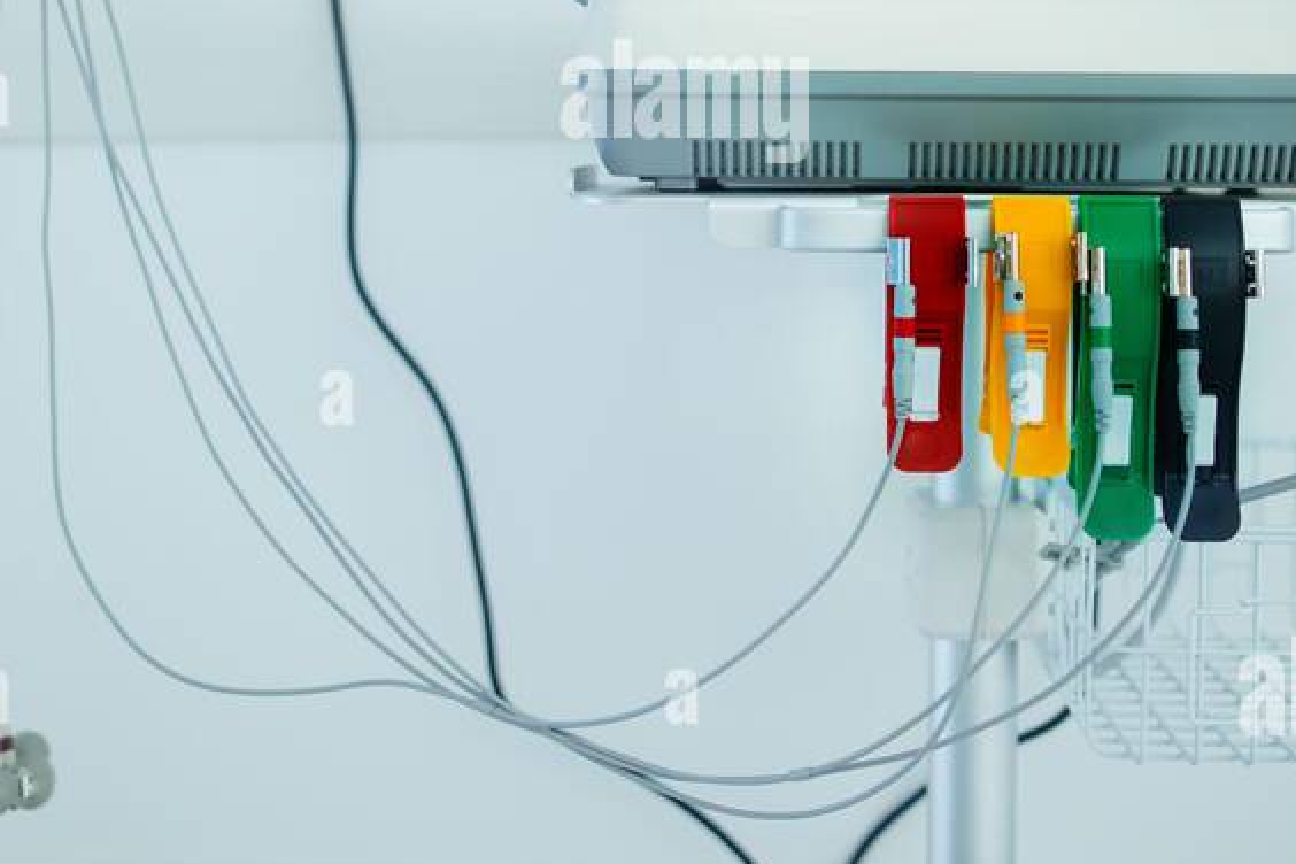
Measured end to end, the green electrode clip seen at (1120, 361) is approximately 0.138 metres.
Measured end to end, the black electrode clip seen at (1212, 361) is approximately 0.138 metres.
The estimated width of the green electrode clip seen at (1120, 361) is 0.032 metres.
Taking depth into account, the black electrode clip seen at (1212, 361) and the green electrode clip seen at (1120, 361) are 0.036 metres apart.
